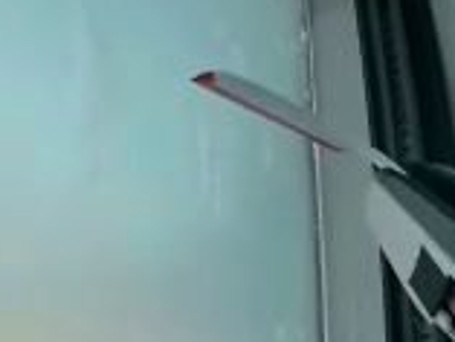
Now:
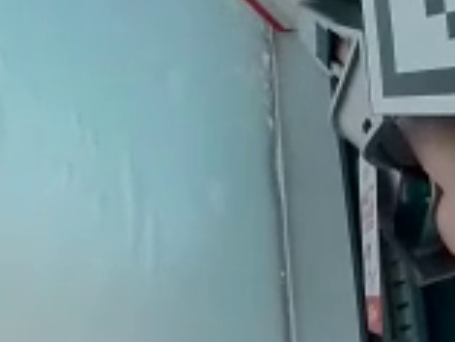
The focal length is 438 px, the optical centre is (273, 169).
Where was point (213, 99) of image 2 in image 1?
[260, 74]
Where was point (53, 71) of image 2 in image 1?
[140, 48]
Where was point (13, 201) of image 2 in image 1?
[116, 157]
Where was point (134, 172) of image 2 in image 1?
[203, 136]
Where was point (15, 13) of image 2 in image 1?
out of view
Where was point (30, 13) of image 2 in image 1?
out of view
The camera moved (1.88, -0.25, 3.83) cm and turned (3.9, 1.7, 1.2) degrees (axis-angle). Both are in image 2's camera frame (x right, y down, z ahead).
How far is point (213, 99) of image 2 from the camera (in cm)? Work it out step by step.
Match in image 1: (260, 74)
Lens distortion: small
Without the rotation = (260, 74) rotated by (-3.9, -1.7, -1.2) degrees = (246, 105)
Disparity in x = 246 - 213 = 33 px
Pixels from centre = 246 - 273 = -27 px
Depth = (focal length · move right - pixels from centre · move ahead) / disparity = (438 · 1.88 - (-27) · 3.83) / 33 = (823.44 - (-103.41)) / 33 = 926.85 / 33 = 28.1 cm
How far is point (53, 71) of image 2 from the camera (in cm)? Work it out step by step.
Match in image 1: (140, 48)
Lens distortion: too large to triangulate
Depth ≈ 16.8 cm
